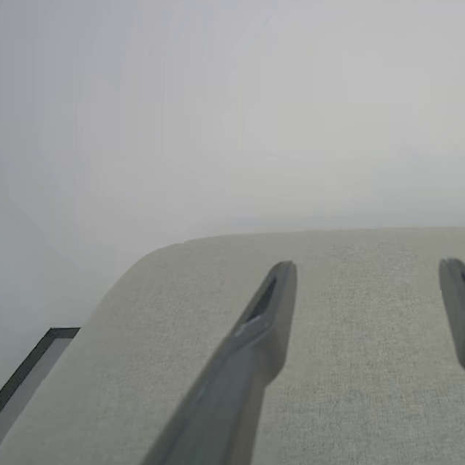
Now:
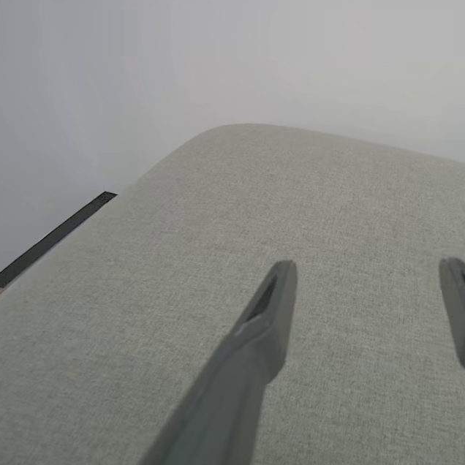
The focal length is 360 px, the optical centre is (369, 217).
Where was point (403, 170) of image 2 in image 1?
[337, 263]
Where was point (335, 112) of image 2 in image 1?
[265, 202]
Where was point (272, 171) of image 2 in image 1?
[202, 305]
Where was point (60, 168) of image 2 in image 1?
out of view
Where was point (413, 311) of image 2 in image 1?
[363, 445]
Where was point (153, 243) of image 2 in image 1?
[84, 440]
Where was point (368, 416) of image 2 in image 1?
out of view
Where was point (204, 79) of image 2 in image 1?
[124, 202]
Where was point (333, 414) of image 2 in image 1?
out of view
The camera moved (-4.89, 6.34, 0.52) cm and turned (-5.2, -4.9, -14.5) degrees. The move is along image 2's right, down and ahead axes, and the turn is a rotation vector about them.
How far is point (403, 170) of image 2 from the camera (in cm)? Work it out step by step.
Match in image 1: (337, 263)
Lens distortion: small
With the camera's turn undone = (337, 263) rotated by (5.2, 4.9, 14.5) degrees = (361, 225)
Shift in y = 225 - 170 = 55 px
Pixels from centre = 225 - 217 = 8 px
Depth = (focal length * move down - pixels from centre * move ahead) / shift = (360 * 6.34 - 8 * 0.52) / 55 = (2282.4 - 4.16) / 55 = 2278.24 / 55 = 41.4 cm
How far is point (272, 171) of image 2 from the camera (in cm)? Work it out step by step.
Match in image 1: (202, 305)
Lens distortion: small
With the camera's turn undone = (202, 305) rotated by (5.2, 4.9, 14.5) degrees = (228, 230)
Shift in y = 230 - 171 = 59 px
Pixels from centre = 230 - 217 = 13 px
Depth = (focal length * move down - pixels from centre * move ahead) / shift = (360 * 6.34 - 13 * 0.52) / 59 = (2282.4 - 6.76) / 59 = 2275.64 / 59 = 38.6 cm
